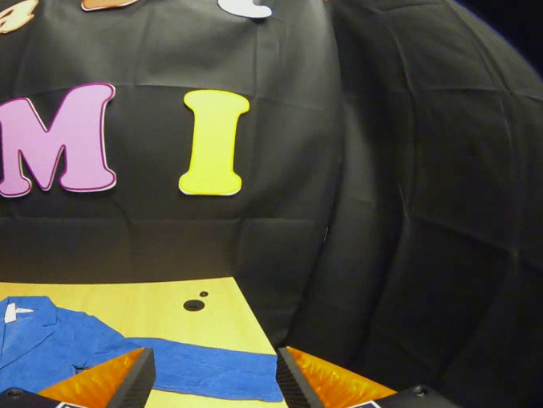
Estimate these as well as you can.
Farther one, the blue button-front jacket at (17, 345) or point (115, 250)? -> Farther: point (115, 250)
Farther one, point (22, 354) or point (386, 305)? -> Farther: point (386, 305)
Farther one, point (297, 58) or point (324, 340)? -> Farther: point (324, 340)
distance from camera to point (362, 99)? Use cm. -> The depth is 73.3 centimetres.
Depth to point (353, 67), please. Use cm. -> Depth: 72.5 centimetres.
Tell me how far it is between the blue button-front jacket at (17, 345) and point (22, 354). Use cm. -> Just about 4.0 centimetres.
